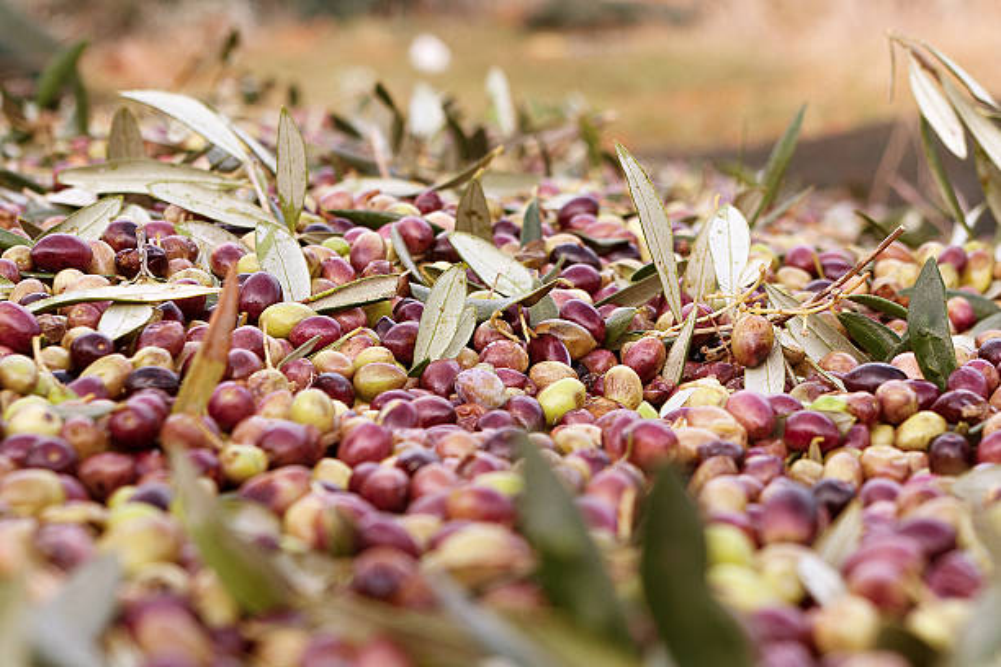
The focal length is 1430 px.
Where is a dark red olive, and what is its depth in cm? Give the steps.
Position in the image: (870, 376)
Edges: (843, 380), (903, 371)
Size in the image = sqrt((903 - 843)^2 + (380 - 371)^2) = 61 px
Actual size ≈ 1.9 cm
Distance = focal length * actual size / size in the image = 1430 * 1.9 / 61 = 44.5 cm
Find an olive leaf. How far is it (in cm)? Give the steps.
Position in the image: (568, 553)
Edges: (520, 437), (614, 643)
Size in the image = sqrt((614 - 520)^2 + (643 - 437)^2) = 226 px
Actual size ≈ 4.6 cm
Distance = focal length * actual size / size in the image = 1430 * 4.6 / 226 = 29.1 cm
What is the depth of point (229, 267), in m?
0.48
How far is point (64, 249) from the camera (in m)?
0.48
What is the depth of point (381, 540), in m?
0.32
